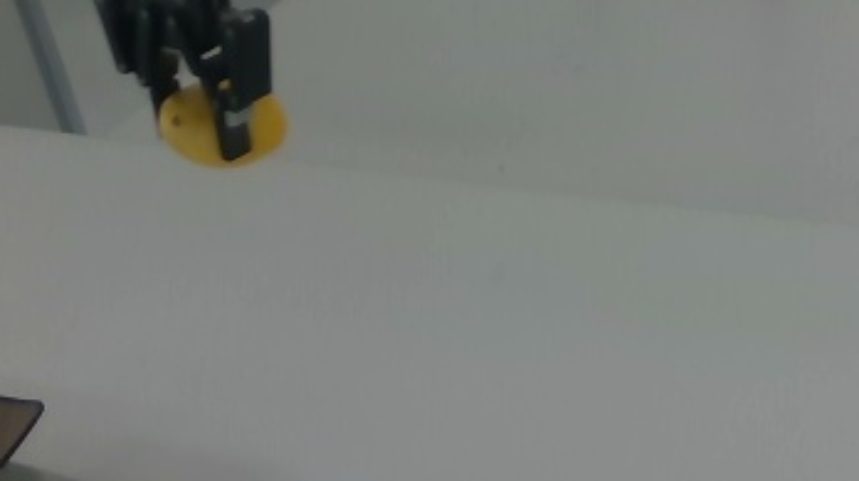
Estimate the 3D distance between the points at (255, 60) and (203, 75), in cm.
3.7
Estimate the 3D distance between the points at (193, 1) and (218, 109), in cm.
7.1
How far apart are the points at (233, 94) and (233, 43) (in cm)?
3.7
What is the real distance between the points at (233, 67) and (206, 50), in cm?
3.4
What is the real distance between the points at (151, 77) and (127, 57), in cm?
2.4
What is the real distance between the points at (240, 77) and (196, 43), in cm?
4.1
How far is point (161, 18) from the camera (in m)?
0.942
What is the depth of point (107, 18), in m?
0.979
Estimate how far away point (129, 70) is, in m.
0.990
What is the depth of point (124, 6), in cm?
97.4
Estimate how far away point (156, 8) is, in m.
0.941
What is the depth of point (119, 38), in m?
0.981
